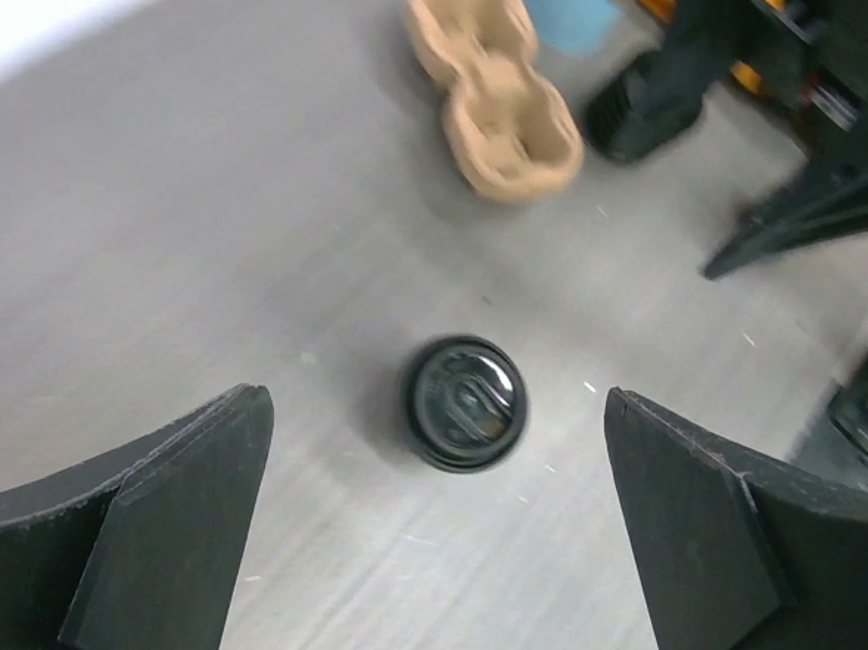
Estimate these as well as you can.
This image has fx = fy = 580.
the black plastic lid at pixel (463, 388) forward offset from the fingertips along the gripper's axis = 4.8 inches
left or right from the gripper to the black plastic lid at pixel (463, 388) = right
